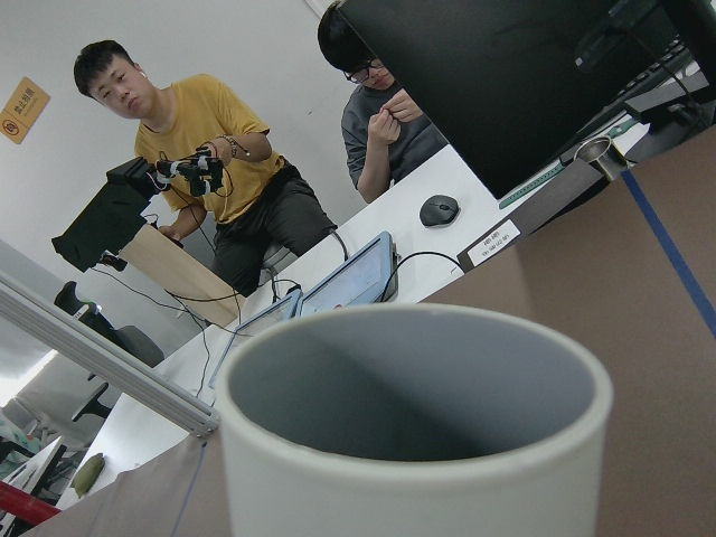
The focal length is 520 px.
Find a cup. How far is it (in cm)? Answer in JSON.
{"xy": [386, 420], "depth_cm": 14.8}
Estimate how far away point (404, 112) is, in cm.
137.8
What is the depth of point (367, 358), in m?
0.143
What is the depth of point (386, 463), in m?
0.078
